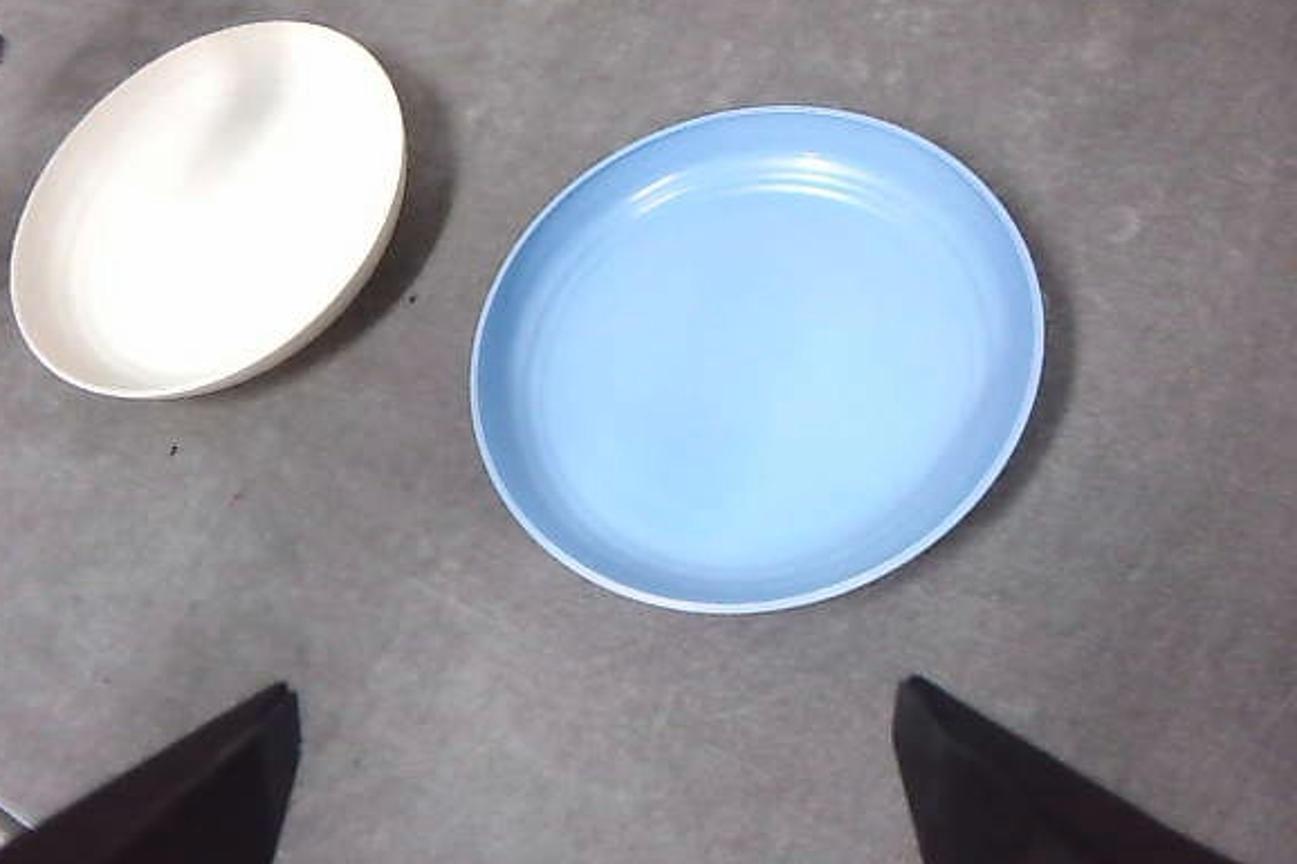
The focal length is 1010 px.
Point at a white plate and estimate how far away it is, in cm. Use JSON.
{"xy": [212, 214], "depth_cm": 48.3}
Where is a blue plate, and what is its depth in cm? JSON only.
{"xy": [755, 371], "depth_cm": 37.3}
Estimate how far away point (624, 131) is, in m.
0.44
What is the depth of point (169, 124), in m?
0.50
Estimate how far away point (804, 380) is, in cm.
36.7
